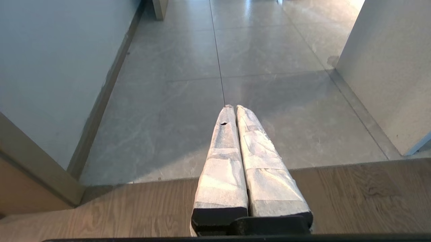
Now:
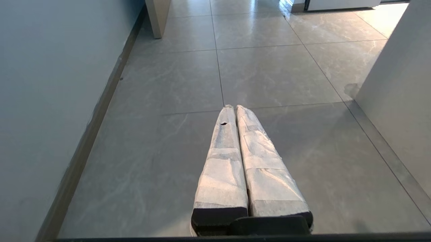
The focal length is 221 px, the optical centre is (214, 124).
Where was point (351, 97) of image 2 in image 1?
[332, 66]
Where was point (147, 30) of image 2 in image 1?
[149, 13]
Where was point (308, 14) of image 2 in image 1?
[298, 0]
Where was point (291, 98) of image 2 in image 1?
[280, 67]
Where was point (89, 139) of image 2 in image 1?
[104, 99]
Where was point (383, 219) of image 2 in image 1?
[350, 154]
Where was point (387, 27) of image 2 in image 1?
hidden
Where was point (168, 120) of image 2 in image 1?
[171, 85]
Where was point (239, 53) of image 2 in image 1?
[234, 32]
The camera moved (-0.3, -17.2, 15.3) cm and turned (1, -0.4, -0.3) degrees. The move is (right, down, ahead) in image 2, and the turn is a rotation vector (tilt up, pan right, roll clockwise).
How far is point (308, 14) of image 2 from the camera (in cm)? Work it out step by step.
Match in image 1: (298, 0)
Lens distortion: small
With the camera's turn undone = (298, 0) rotated by (-1, 0.4, 0.3) degrees = (300, 5)
Disparity in y = 5 − 14 = -9 px, too small to triangulate
Estimated depth ≈ 185.0 cm
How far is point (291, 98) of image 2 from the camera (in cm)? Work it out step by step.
Match in image 1: (280, 67)
Lens distortion: small
With the camera's turn undone = (280, 67) rotated by (-1, 0.4, 0.3) degrees = (282, 71)
Disparity in y = 71 − 98 = -27 px
Pixels from centre = 71 − 124 = -53 px
Depth = (focal length × move down − pixels from centre × move ahead) / disparity = (221 × (-17.2) − (-53) × 15.3) / (-27) = (-3801.2 − (-810.9)) / (-27) = -2990.3 / (-27) = 110.8 cm
